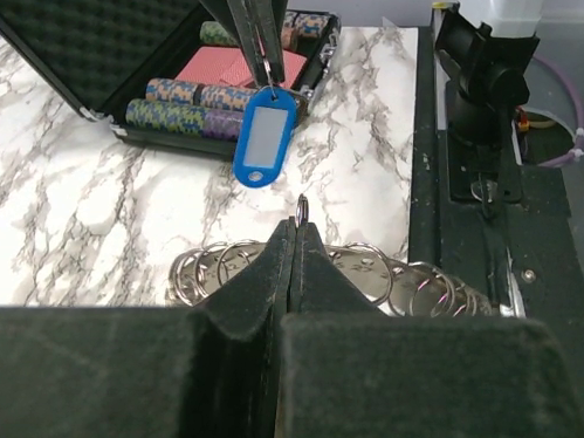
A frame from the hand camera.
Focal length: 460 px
Projected onto the approach axis, the distance from the fingertips to the blue key tag at (263,138) comes to 50 mm.
The side-to-side move that centers the gripper on the blue key tag at (263,138) is 15 mm left.
